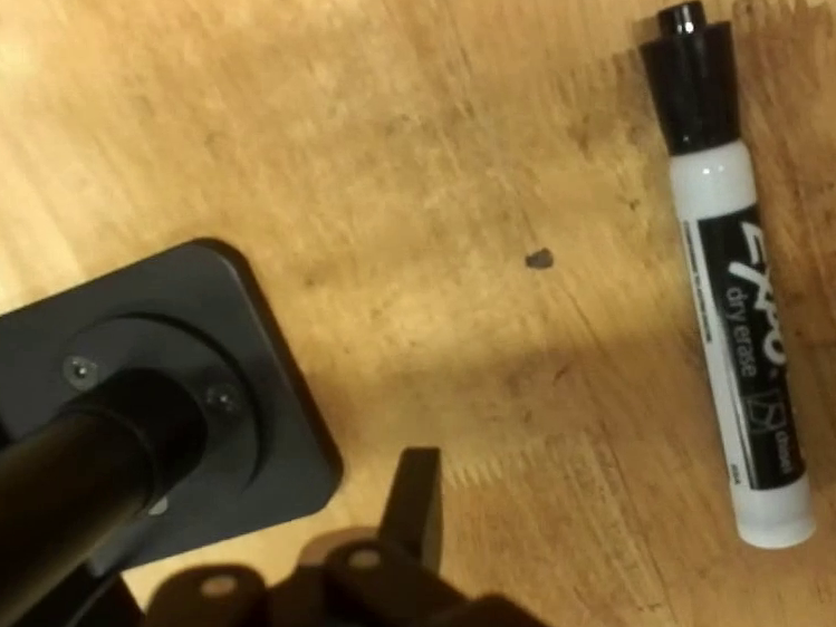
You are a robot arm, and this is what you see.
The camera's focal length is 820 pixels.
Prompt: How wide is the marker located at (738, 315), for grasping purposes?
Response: 1.6cm

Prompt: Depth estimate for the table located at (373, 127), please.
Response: 18.8cm

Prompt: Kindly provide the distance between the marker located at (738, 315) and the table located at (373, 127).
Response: 9.2cm

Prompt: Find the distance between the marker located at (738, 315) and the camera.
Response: 17.3cm

